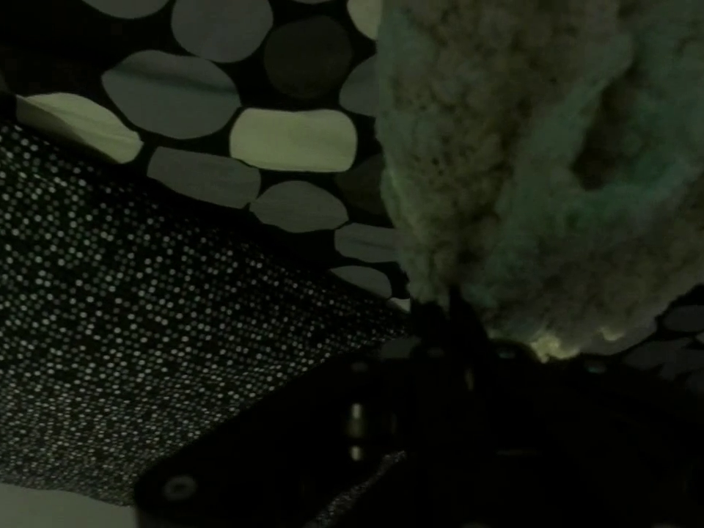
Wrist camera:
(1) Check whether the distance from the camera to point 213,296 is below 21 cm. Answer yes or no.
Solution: No.
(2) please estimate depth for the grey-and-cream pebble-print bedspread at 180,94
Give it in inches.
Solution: 13.2 in.
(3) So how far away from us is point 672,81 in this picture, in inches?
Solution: 6.1 in.
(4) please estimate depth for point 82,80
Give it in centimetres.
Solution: 33.1 cm.
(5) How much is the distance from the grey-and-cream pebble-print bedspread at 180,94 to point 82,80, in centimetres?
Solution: 6.1 cm.
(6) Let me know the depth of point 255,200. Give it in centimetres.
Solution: 43.6 cm.
